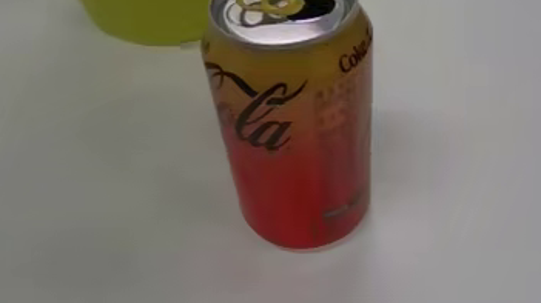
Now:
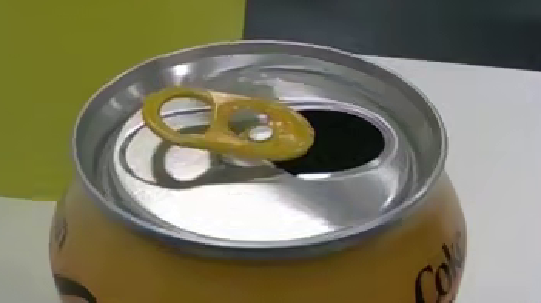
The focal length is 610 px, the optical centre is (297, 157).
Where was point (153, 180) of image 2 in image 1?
[240, 24]
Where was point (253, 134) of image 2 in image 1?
[279, 4]
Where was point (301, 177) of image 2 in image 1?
[297, 21]
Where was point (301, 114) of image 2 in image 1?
out of view
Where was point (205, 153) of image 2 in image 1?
[260, 13]
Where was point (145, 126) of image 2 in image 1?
[236, 3]
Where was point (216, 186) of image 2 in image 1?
[264, 25]
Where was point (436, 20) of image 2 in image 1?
out of view
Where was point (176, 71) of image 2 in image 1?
out of view
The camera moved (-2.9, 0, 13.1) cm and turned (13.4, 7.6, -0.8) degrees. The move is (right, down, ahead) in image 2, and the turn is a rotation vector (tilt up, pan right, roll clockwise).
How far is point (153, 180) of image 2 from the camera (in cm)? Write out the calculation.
In image 1: (240, 24)
Lens distortion: small
With the camera's turn undone = (240, 24) rotated by (-13.4, -7.6, 0.8) degrees = (160, 166)
Disparity in y = 166 - 180 = -14 px
Pixels from centre = 166 - 157 = 9 px
Depth = (focal length × move down - pixels from centre × move ahead) / disparity = (610 × 0 - 9 × 13.1) / (-14) = (0 - 117.9) / (-14) = -117.9 / (-14) = 8.4 cm
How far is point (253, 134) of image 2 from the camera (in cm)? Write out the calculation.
In image 1: (279, 4)
Lens distortion: small
With the camera's turn undone = (279, 4) rotated by (-13.4, -7.6, 0.8) degrees = (200, 148)
Disparity in x = 200 - 253 = -53 px
Pixels from centre = 200 - 297 = -97 px
Depth = (focal length × move right - pixels from centre × move ahead) / disparity = (610 × (-2.9) - (-97) × 13.1) / (-53) = (-1769 - (-1270.7)) / (-53) = -498.3 / (-53) = 9.4 cm
